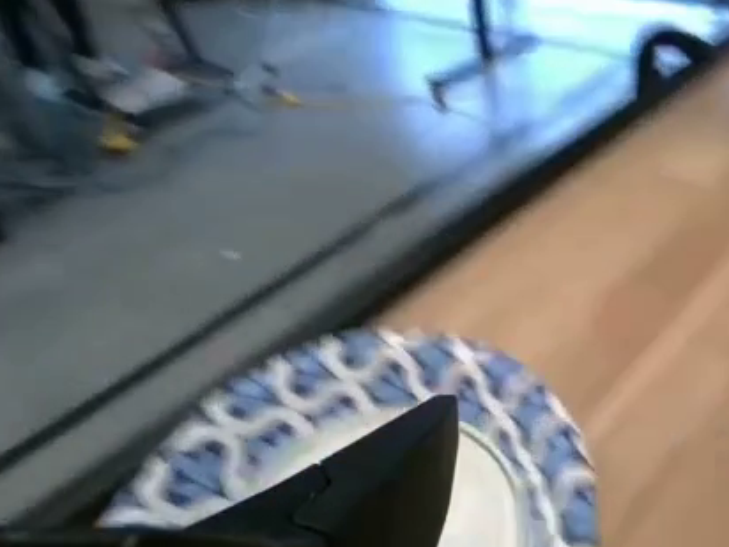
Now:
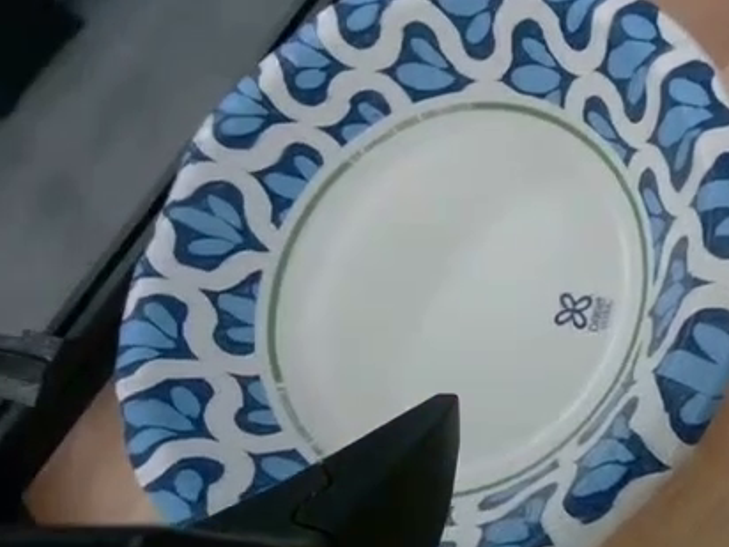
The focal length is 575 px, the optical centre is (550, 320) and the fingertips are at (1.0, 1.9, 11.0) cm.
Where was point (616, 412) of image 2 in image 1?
out of view
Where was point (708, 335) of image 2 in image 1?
out of view
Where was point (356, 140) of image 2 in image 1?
[327, 428]
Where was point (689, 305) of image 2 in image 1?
out of view
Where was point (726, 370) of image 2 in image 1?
out of view
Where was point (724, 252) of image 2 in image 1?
[574, 545]
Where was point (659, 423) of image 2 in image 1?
out of view
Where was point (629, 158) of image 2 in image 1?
[522, 475]
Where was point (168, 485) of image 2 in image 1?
out of view
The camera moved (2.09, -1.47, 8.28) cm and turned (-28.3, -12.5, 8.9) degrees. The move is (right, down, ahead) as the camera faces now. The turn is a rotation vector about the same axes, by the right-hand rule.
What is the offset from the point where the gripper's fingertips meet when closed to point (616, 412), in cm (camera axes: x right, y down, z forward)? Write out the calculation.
In image 1: out of view, so can't triangulate
Estimated depth ≈ 12.6 cm
Right of the camera = (x − centre x) × depth / focal length = (616 − 550) × 12.6 / 575 = 1.4 cm
Down from the camera = (y − centre y) × depth / focal length = (412 − 320) × 12.6 / 575 = 2.0 cm
Offset = (right, down, depth) − fingertips = (1.4, 2.0, 12.6) − (1.0, 1.9, 11.0) = (0.4, 0.1, 1.6) cm
Between the fingers? no
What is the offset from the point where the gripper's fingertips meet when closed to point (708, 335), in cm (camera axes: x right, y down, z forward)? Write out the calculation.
In image 1: out of view, so can't triangulate
Estimated depth ≈ 11.5 cm
Right of the camera = (x − centre x) × depth / focal length = (708 − 550) × 11.5 / 575 = 3.2 cm
Down from the camera = (y − centre y) × depth / focal length = (335 − 320) × 11.5 / 575 = 0.3 cm
Offset = (right, down, depth) − fingertips = (3.2, 0.3, 11.5) − (1.0, 1.9, 11.0) = (2.2, -1.6, 0.5) cm
Between the fingers? maybe
